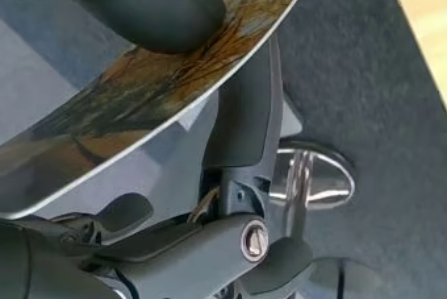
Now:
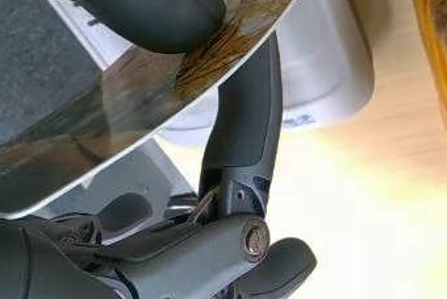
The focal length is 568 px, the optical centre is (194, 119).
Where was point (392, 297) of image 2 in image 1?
out of view
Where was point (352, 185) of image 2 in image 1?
out of view
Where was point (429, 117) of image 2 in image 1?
out of view
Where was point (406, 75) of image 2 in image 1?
out of view
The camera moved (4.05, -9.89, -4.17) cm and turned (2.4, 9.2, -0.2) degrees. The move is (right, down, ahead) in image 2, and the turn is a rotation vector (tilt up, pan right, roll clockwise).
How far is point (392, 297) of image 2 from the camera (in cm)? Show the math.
In image 1: out of view, so can't triangulate
Depth by eye ≈ 35.5 cm
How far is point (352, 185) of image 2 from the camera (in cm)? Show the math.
In image 1: out of view, so can't triangulate
Depth by eye ≈ 27.8 cm
